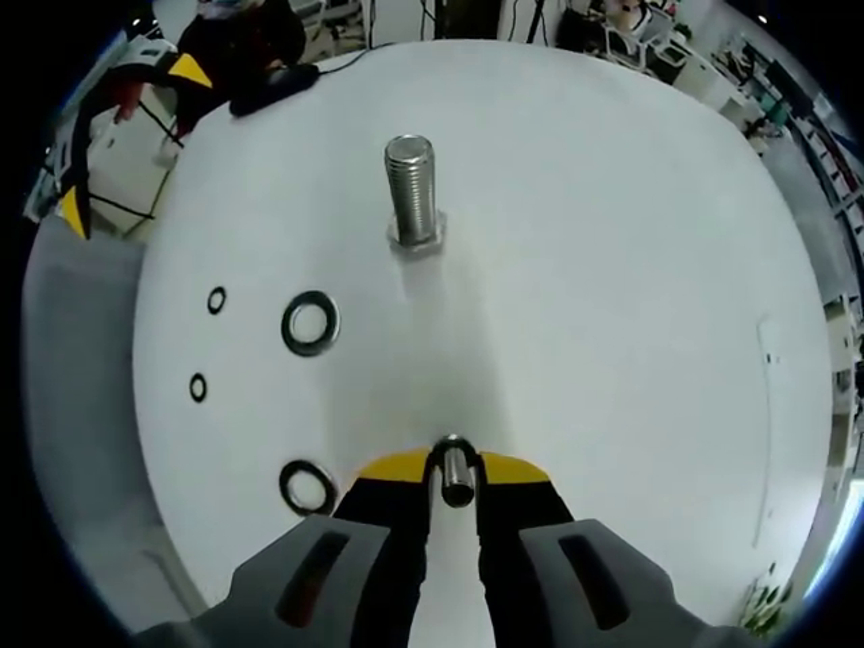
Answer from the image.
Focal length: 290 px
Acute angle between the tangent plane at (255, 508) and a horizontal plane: 0 degrees
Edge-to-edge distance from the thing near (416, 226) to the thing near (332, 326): 4.3 centimeters
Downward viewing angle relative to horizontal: 76 degrees
